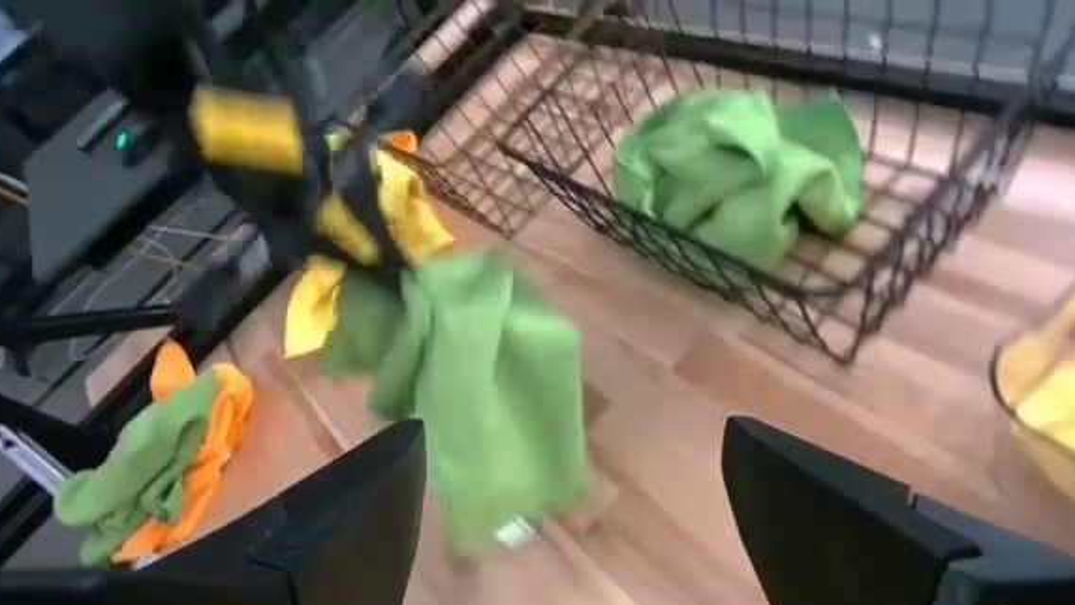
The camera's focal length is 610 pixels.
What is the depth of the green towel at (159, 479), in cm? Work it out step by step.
True size ≈ 8.3 cm
Opposite edges: (119, 436), (182, 504)
Size in the image = √((182 - 119)² + (504 - 436)²) = 93 px
Depth = focal length · true size / size in the image = 610 · 8.3 / 93 = 54.4 cm
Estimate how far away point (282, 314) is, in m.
0.70
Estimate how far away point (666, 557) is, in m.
0.37
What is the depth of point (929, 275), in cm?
38.9
